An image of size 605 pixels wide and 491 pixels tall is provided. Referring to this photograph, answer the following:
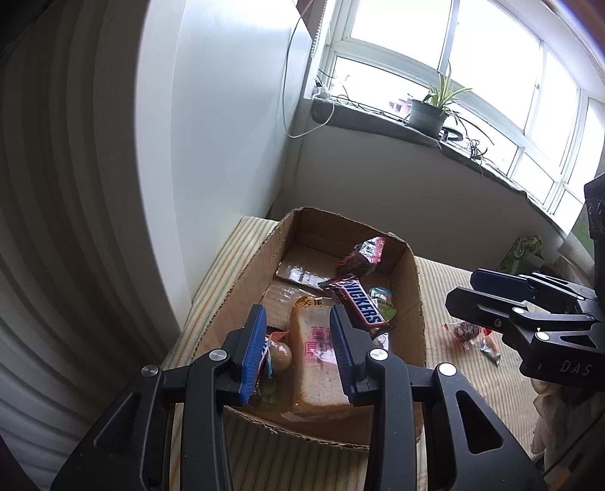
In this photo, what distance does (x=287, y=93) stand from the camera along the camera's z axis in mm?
436

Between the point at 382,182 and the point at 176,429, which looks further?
the point at 382,182

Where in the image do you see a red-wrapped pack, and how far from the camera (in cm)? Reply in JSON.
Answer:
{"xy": [467, 332], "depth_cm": 23.9}

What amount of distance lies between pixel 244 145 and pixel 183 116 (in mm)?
170

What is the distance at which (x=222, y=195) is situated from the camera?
27.2cm

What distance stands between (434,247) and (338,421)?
0.863m

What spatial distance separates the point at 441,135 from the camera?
975 mm

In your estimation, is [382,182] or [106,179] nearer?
[106,179]

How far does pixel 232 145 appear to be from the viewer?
0.828 ft

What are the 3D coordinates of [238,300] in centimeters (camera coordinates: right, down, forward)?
(-5.2, 4.2, 19.3)

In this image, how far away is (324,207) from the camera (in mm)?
814

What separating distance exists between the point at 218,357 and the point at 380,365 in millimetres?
58

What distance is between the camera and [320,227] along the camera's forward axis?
12.72 inches

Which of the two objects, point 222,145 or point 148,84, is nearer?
point 148,84

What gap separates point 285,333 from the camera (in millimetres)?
197

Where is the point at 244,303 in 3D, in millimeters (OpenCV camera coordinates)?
(-50, 48, 208)

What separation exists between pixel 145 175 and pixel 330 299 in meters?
0.188

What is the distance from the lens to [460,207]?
2.326 feet
